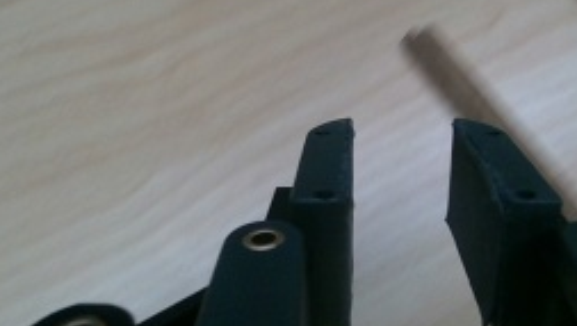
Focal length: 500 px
<question>Depth to the strips located at (464, 90), please. [meters]</question>
<answer>Roughly 0.186 m.</answer>
<question>Please identify which of the spot at pixel (67, 12) and the spot at pixel (119, 172) is nearest the camera.</question>
<answer>That's the spot at pixel (119, 172).</answer>
<question>Depth-wise, the spot at pixel (516, 178) or the spot at pixel (375, 71): which comes first?</question>
<answer>That's the spot at pixel (516, 178).</answer>
<question>Tell me how far into the scene the spot at pixel (473, 251) sits, measured from the camera. [meters]</question>
<answer>It's 0.087 m away.</answer>
<question>Check which of the spot at pixel (409, 10) and the spot at pixel (60, 272) is farther from the camera.</question>
<answer>The spot at pixel (409, 10) is farther.</answer>
<question>Work out how far the spot at pixel (60, 272) is from the strips located at (464, 90). [meters]</question>
<answer>It's about 0.158 m.</answer>
<question>How far are the spot at pixel (409, 10) and the spot at pixel (375, 71) from each other? [meters]</question>
<answer>About 0.039 m apart.</answer>
<question>Length of the straight line joining the spot at pixel (473, 251) and the spot at pixel (119, 172)? [meters]</question>
<answer>Estimated: 0.145 m.</answer>
